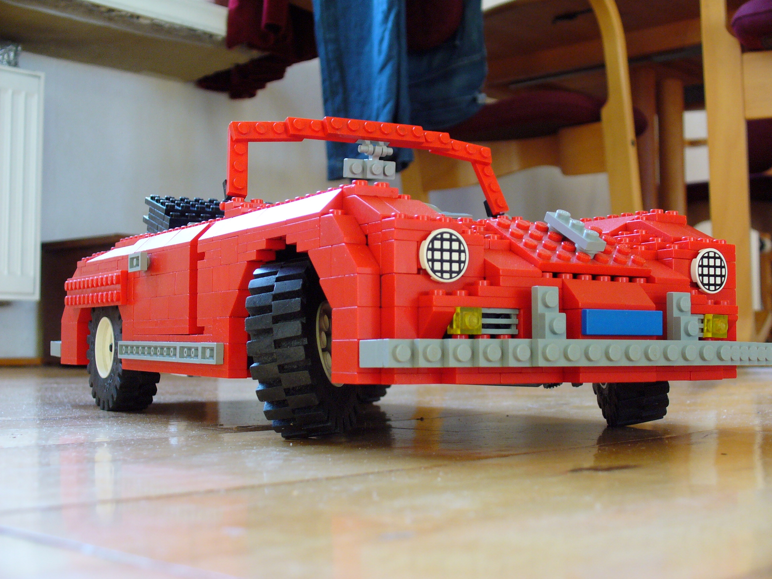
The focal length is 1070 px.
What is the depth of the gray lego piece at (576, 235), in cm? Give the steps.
Edges: (546, 213), (602, 251)
True span ≈ 2.2 cm
Apparent span = sqrt((602 - 546)^2 + (251 - 213)^2) = 68 px
Depth = focal length * true span / apparent span = 1070 * 2.2 / 68 = 34.6 cm
